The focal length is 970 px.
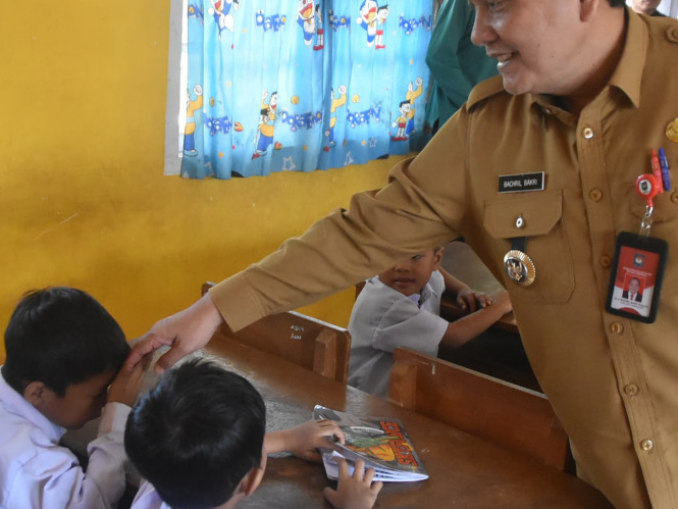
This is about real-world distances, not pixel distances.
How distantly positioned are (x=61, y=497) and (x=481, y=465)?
0.75m

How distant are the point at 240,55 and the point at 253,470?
2446mm

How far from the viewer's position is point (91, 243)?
3437 millimetres

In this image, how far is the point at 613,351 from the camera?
146 cm

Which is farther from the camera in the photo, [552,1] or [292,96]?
[292,96]

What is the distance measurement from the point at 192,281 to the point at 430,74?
1520 mm

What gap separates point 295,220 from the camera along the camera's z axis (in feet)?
13.7

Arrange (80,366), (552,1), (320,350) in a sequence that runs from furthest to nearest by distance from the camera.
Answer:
1. (320,350)
2. (80,366)
3. (552,1)

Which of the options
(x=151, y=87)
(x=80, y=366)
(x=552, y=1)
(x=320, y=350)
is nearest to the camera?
(x=552, y=1)

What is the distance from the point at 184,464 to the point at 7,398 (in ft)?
1.72

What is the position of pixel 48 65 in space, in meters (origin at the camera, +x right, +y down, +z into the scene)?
(-0.94, -0.61, 3.16)

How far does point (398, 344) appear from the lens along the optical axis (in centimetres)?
255

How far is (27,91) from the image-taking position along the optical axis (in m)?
3.13

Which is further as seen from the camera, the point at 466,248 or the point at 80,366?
the point at 466,248

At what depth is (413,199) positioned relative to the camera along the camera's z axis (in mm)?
1739

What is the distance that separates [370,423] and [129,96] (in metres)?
1.92

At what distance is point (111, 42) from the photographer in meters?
3.31

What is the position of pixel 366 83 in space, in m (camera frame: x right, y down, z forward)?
(0.12, -0.74, 4.20)

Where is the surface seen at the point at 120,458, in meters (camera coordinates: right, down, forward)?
(-0.39, 0.36, 1.72)

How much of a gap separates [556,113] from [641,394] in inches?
18.1

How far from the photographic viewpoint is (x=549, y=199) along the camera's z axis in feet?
5.04

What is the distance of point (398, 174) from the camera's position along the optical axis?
1.77m

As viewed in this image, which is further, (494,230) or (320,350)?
(320,350)
